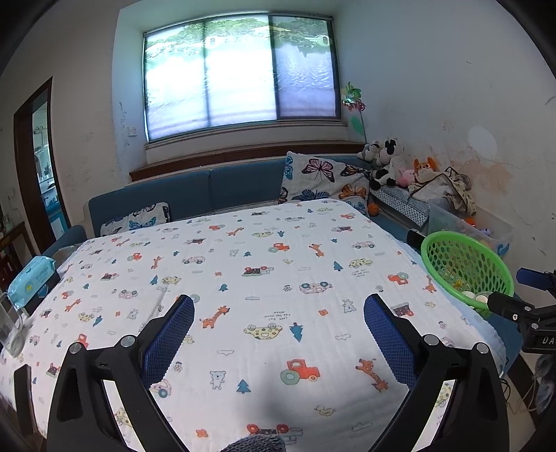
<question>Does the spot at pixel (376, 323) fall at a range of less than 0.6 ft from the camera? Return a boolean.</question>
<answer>True</answer>
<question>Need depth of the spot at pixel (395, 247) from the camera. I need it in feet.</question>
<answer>1.4 ft.</answer>
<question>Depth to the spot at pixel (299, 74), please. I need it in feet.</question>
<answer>5.7 ft.</answer>
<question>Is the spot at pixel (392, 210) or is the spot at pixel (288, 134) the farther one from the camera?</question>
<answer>The spot at pixel (288, 134).</answer>
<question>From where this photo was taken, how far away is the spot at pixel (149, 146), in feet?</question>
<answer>5.6 ft.</answer>
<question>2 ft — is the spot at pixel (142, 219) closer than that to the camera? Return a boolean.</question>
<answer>False</answer>
